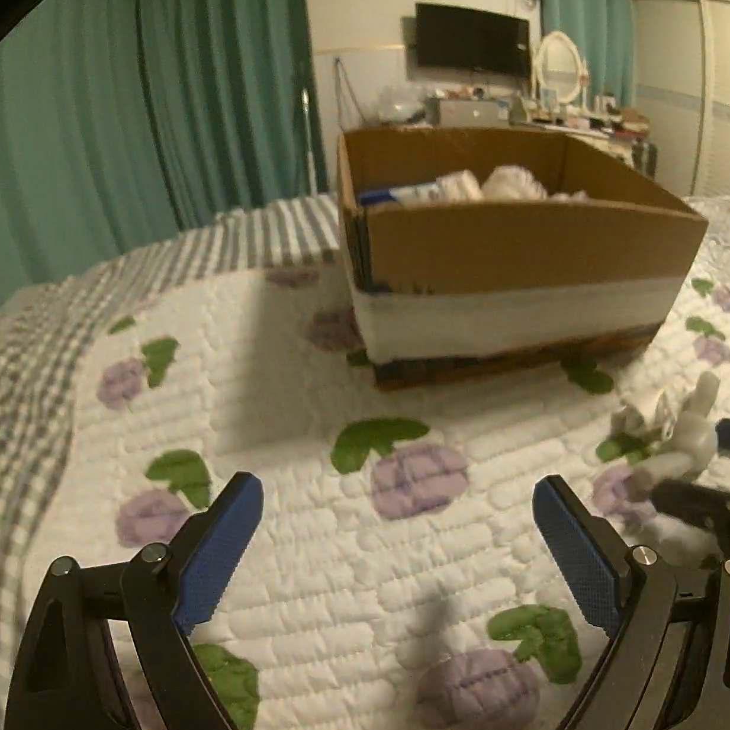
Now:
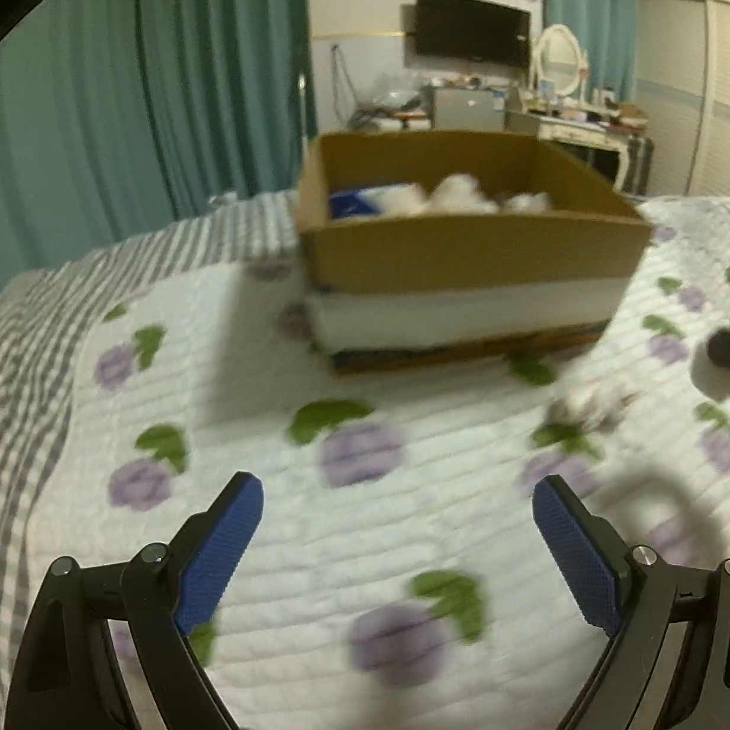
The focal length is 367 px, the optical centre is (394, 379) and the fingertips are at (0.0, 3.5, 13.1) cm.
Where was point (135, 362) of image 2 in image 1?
[145, 379]
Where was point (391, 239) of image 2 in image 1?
[446, 229]
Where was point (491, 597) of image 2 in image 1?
[573, 633]
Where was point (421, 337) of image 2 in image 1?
[477, 343]
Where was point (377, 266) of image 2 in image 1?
[435, 260]
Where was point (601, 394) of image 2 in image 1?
[668, 400]
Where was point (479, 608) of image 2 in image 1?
[564, 647]
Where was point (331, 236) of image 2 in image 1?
[385, 222]
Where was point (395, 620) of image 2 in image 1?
[473, 667]
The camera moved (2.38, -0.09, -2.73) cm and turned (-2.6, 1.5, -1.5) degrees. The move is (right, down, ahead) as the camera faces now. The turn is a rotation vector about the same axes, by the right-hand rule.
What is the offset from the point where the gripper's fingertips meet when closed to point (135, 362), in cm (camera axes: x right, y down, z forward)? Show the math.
Match in image 1: (145, 379)
Lens distortion: too large to triangulate
Estimated depth ≈ 22.5 cm
Right of the camera ≈ -19.5 cm
Down from the camera ≈ -1.3 cm
From the fingertips = (right, down, depth) - fingertips = (-19.5, -1.3, 22.5) - (0.0, 3.5, 13.1) = (-19.5, -4.8, 9.4) cm
Between the fingers? no
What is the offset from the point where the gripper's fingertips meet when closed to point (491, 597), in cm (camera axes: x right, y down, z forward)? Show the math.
Match in image 1: (573, 633)
Lens distortion: too large to triangulate
Estimated depth ≈ 14.3 cm
Right of the camera ≈ 4.4 cm
Down from the camera ≈ 10.0 cm
From the fingertips = (right, down, depth) - fingertips = (4.4, 10.0, 14.3) - (0.0, 3.5, 13.1) = (4.4, 6.5, 1.2) cm
Between the fingers? no
